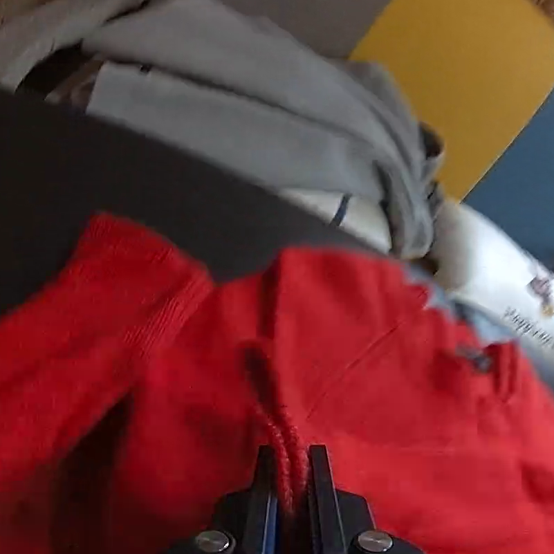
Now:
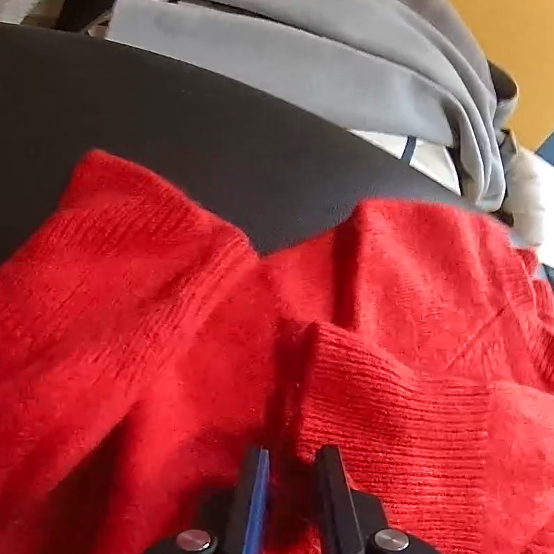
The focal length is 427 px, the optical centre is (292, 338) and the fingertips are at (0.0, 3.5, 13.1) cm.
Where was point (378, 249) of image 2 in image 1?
[293, 285]
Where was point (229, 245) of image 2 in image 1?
[197, 275]
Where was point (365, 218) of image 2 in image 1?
[284, 262]
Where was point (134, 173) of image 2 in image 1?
[131, 228]
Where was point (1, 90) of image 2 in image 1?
[13, 155]
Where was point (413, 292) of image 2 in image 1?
[318, 318]
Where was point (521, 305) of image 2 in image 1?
[413, 326]
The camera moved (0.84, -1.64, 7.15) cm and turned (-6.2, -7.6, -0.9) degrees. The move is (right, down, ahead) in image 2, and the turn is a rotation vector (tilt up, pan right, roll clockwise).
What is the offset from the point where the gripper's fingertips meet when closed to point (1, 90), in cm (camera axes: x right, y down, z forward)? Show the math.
Match in image 1: (13, 155)
Lens distortion: too large to triangulate
Depth by eye ≈ 15.3 cm
Right of the camera ≈ -15.0 cm
Down from the camera ≈ -12.8 cm
Offset = (right, down, depth) − fingertips = (-15.0, -12.8, 15.3) − (0.0, 3.5, 13.1) = (-15.0, -16.3, 2.2) cm
Between the fingers? no
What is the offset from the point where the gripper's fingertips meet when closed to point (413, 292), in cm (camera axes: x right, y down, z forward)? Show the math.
Match in image 1: (318, 318)
Lens distortion: too large to triangulate
Depth by eye ≈ 17.7 cm
Right of the camera ≈ 5.2 cm
Down from the camera ≈ -2.0 cm
Offset = (right, down, depth) − fingertips = (5.2, -2.0, 17.7) − (0.0, 3.5, 13.1) = (5.2, -5.5, 4.6) cm
Between the fingers? no
